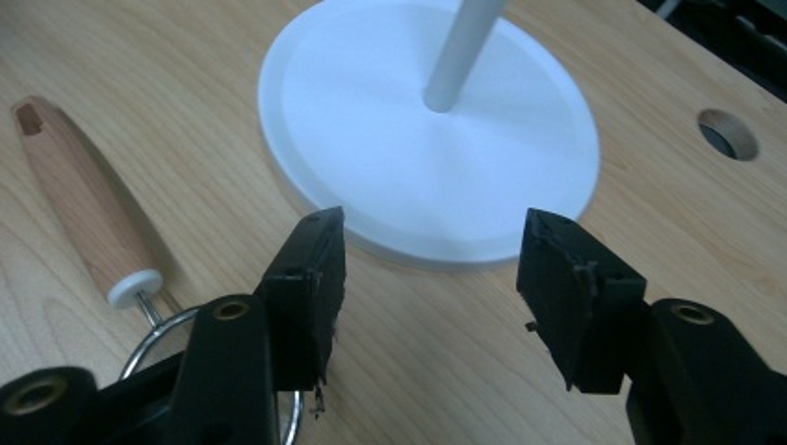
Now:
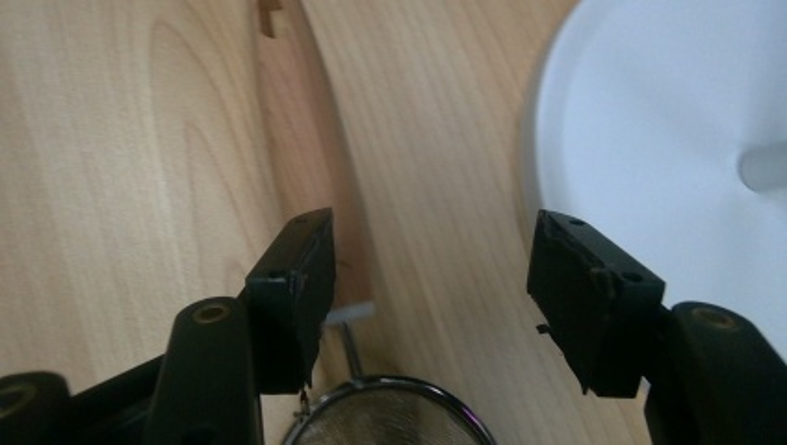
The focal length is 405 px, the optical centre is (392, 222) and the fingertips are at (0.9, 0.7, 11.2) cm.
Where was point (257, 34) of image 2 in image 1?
[22, 137]
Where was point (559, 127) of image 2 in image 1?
[282, 122]
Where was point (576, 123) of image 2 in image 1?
[294, 115]
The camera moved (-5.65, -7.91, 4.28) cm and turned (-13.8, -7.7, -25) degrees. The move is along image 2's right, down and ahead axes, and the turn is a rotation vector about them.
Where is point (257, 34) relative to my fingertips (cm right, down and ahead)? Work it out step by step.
Same point in image 1: (22, 137)
Lens distortion: small
Without the rotation = (22, 137) rotated by (13.8, 7.7, 25) degrees = (162, -101)
Disparity in y = -101 − 34 = -135 px
Pixels from centre = -101 − 222 = -323 px
Depth = (focal length × move down − pixels from centre × move ahead) / disparity = (405 × (-7.91) − (-323) × 4.28) / (-135) = (-3203.55 − (-1382.44)) / (-135) = -1821.11 / (-135) = 13.5 cm
Right of the camera = (x − centre x) × depth / focal length = (257 − 392) × 13.5 / 405 = -4.5 cm
Down from the camera = (y − centre y) × depth / focal length = (34 − 222) × 13.5 / 405 = -6.3 cm
From the fingertips = (right, down, depth) − fingertips = (-4.5, -6.3, 13.5) − (0.9, 0.7, 11.2) = (-5.4, -7.0, 2.3) cm
Would closing now pinch that exact spot? no
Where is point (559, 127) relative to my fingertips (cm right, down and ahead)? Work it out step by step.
Same point in image 1: (282, 122)
Lens distortion: small
Without the rotation = (282, 122) rotated by (13.8, 7.7, 25) degrees = (407, -14)
Disparity in x = 407 − 559 = -152 px
Pixels from centre = 407 − 392 = 15 px
Depth = (focal length × move right − pixels from centre × move ahead) / disparity = (405 × (-5.65) − 15 × 4.28) / (-152) = (-2288.25 − 64.2) / (-152) = -2352.45 / (-152) = 15.5 cm
Right of the camera = (x − centre x) × depth / focal length = (559 − 392) × 15.5 / 405 = 6.4 cm
Down from the camera = (y − centre y) × depth / focal length = (127 − 222) × 15.5 / 405 = -3.6 cm
From the fingertips = (right, down, depth) − fingertips = (6.4, -3.6, 15.5) − (0.9, 0.7, 11.2) = (5.5, -4.3, 4.3) cm
Would closing now pinch that exact spot? no
